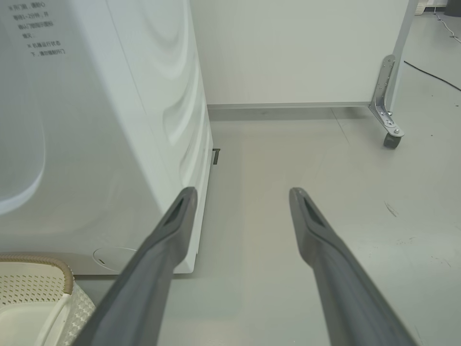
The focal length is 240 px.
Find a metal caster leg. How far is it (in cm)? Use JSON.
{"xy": [380, 111], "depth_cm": 78.5}
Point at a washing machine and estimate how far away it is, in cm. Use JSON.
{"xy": [70, 138], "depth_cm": 23.8}
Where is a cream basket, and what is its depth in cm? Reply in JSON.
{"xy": [6, 299], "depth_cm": 42.9}
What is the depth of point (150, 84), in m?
0.300
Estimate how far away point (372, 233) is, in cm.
52.7
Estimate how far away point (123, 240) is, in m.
0.371
